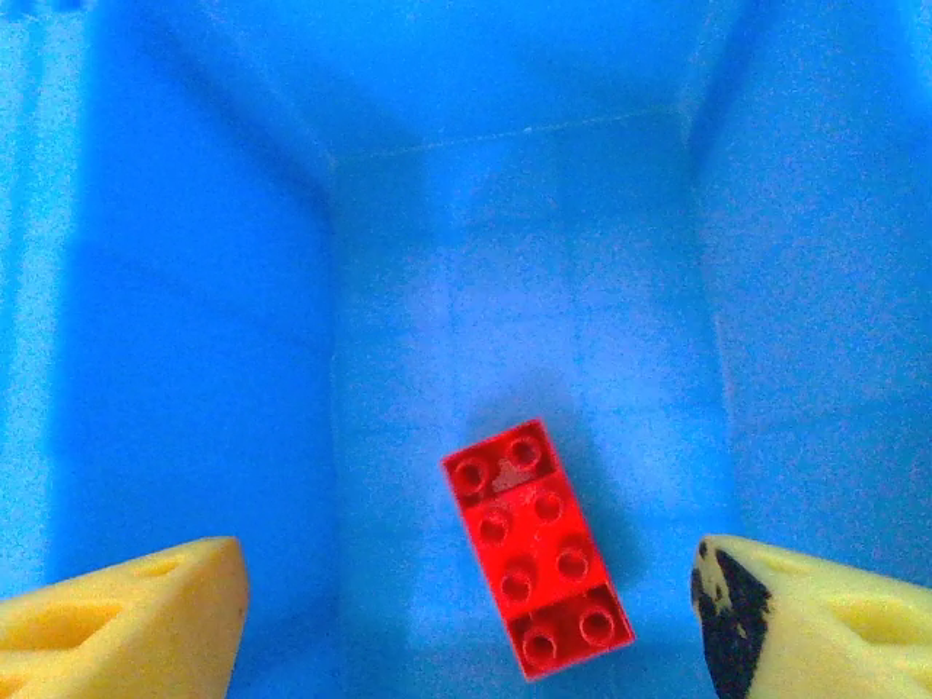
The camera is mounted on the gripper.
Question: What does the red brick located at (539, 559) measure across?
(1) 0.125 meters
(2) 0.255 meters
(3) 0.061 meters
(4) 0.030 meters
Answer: 4

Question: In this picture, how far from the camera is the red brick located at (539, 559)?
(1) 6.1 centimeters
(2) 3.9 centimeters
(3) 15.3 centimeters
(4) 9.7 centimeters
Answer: 3

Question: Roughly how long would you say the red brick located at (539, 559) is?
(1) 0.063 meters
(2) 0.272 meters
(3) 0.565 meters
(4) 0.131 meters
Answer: 1

